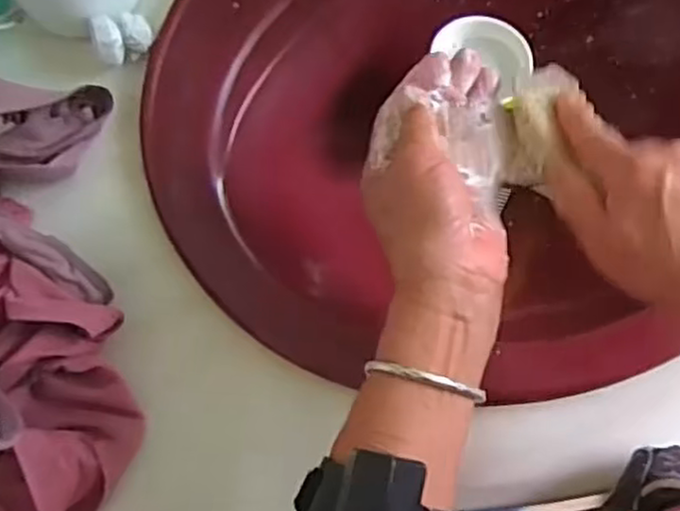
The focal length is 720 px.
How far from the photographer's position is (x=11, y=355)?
461 millimetres

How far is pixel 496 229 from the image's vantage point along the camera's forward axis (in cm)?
36.9

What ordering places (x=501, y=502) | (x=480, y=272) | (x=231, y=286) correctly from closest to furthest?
(x=480, y=272)
(x=501, y=502)
(x=231, y=286)

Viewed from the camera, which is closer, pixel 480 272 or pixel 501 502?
pixel 480 272

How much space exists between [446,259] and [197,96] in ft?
0.876

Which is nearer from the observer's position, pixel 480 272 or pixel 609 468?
pixel 480 272

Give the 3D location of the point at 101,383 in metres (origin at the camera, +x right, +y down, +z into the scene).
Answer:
(-0.140, 0.078, 0.473)

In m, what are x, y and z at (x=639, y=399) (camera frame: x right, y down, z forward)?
(0.195, 0.092, 0.442)

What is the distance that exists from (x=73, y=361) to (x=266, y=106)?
21.9 cm

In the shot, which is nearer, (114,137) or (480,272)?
(480,272)

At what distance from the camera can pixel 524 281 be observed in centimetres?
60.3

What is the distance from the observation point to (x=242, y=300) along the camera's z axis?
494 millimetres

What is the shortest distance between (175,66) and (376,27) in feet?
0.529

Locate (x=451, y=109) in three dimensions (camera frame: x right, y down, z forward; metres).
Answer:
(0.067, -0.084, 0.410)

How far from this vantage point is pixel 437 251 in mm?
344

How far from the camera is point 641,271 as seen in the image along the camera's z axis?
336mm

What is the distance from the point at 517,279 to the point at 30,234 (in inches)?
14.35

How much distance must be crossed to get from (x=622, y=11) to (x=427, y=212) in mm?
383

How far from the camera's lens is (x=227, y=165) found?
1.734 ft

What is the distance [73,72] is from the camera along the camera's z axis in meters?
0.588

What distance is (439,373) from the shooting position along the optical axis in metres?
0.345

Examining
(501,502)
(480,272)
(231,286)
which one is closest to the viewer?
(480,272)

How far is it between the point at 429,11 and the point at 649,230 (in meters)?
0.336
